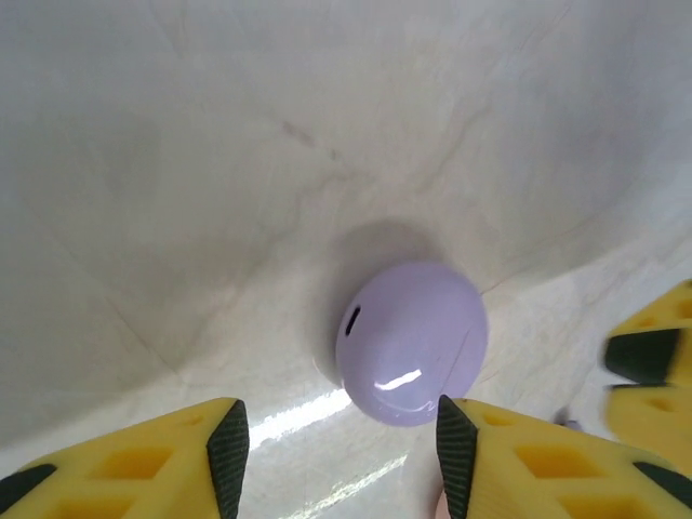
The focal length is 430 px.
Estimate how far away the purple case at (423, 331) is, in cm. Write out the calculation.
True size ≈ 4.9 cm
Opposite edges: (348, 392), (476, 290)
Size in pixels = √((476 − 348)² + (392 − 290)²) = 164 px
Distance = focal length × true size / size in pixels = 430 × 4.9 / 164 = 12.8 cm
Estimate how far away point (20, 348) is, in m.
0.087
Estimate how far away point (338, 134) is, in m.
0.113
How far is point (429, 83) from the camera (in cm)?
12.4
